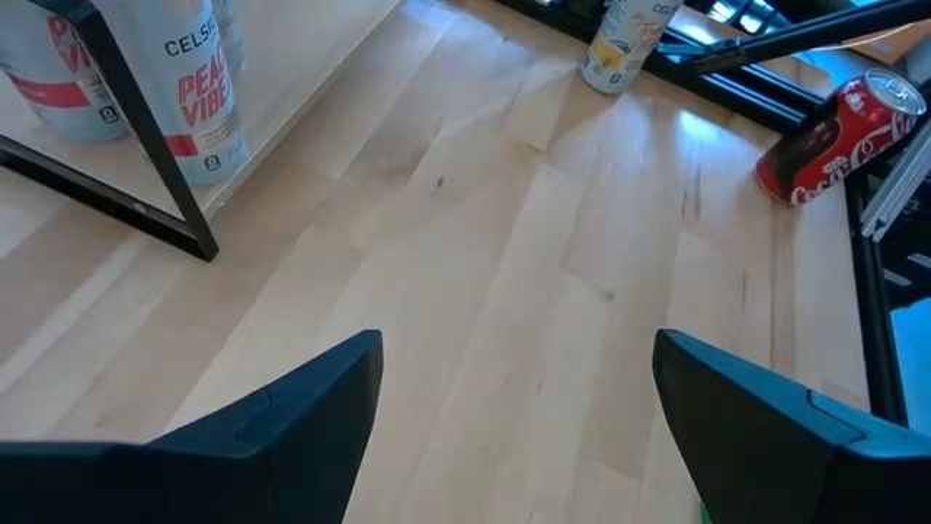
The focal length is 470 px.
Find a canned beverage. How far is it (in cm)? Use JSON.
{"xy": [867, 115], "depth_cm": 38.8}
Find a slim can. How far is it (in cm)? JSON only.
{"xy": [47, 64], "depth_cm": 23.4}
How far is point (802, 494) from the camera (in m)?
0.063
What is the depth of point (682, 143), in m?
0.487
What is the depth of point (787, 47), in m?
0.466
